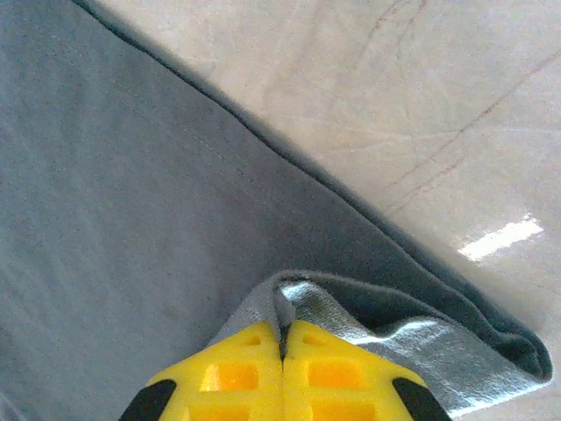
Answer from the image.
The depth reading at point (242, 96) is 110mm.
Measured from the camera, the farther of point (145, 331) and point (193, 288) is point (145, 331).
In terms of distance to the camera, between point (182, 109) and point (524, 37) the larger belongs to point (182, 109).
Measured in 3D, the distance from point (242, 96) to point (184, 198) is 52mm.
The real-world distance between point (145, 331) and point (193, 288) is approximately 64mm.
